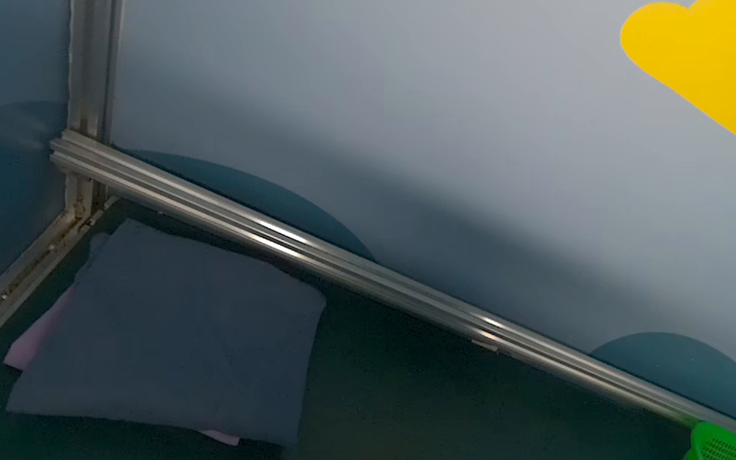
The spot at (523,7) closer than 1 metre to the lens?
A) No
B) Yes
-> B
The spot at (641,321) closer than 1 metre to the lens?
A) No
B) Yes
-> B
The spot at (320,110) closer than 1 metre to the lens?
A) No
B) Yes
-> B
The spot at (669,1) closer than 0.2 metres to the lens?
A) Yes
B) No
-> B
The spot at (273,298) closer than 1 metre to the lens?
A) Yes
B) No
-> A
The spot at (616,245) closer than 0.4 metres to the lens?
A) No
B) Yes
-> A
